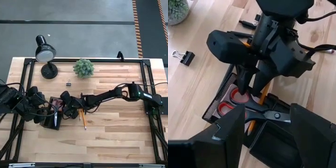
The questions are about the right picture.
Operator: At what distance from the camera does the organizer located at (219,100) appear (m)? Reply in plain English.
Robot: From the viewpoint of this photo, the organizer located at (219,100) is 0.288 m away.
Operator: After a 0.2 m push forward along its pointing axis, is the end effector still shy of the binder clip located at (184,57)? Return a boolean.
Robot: True
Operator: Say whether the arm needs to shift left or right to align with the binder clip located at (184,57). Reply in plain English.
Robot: With respect to the fingers, the binder clip located at (184,57) is located on the left.
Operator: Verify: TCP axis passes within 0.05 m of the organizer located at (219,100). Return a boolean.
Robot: False
